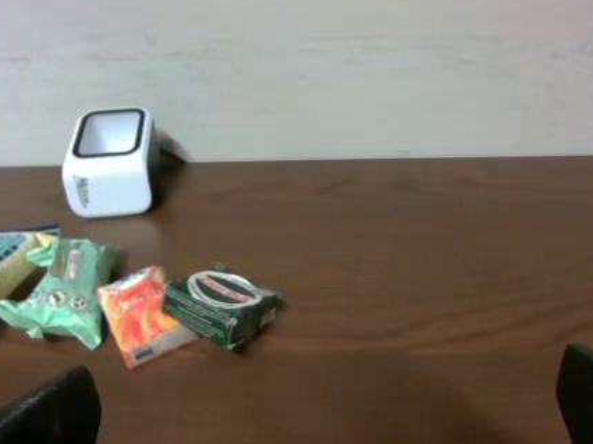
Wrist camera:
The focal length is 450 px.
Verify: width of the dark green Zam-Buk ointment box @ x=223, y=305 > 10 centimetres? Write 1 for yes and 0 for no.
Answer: 0
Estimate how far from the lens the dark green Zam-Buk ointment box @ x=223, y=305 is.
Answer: 31.1 centimetres
